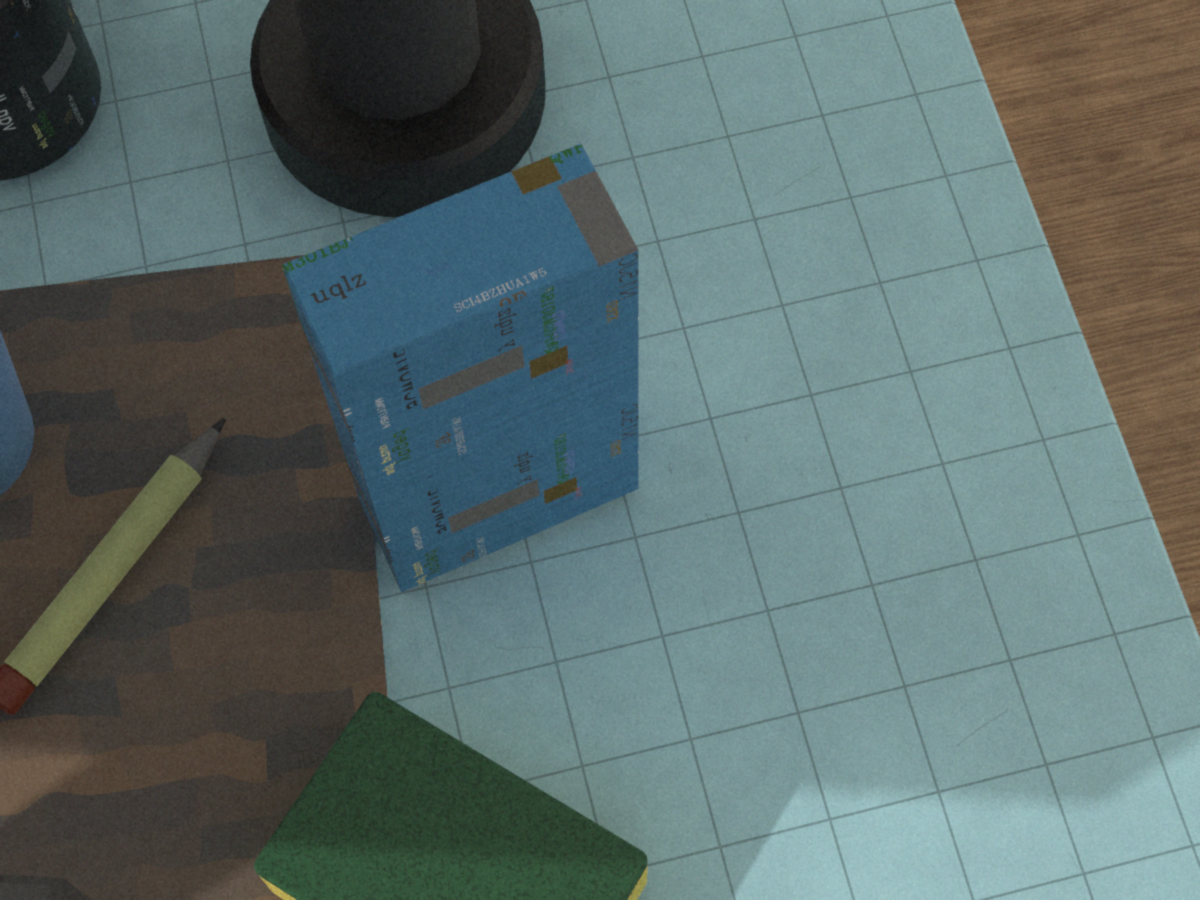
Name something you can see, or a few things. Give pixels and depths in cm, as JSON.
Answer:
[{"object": "marker", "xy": [103, 571], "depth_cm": 69.2}]

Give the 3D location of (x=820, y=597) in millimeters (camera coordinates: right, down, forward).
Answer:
(76, 51, 699)

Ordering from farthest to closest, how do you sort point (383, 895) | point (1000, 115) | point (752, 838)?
1. point (1000, 115)
2. point (752, 838)
3. point (383, 895)

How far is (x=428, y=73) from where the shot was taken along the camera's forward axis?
2.355 feet

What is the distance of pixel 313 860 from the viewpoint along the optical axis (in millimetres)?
631

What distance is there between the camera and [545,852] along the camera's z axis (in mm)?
631

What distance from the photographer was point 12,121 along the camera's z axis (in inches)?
28.91

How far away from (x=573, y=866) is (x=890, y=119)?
12.44 inches

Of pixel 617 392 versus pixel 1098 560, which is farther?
pixel 1098 560

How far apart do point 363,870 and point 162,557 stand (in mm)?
144

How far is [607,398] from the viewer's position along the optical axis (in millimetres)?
634

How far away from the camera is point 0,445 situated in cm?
69.0

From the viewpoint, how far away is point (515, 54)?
74.8 centimetres

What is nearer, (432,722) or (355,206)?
(432,722)

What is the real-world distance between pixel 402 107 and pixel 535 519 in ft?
0.519

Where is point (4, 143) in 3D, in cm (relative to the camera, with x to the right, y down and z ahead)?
(-21.7, -11.2, 74.3)

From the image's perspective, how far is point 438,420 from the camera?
594mm

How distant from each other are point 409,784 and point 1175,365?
1262 mm
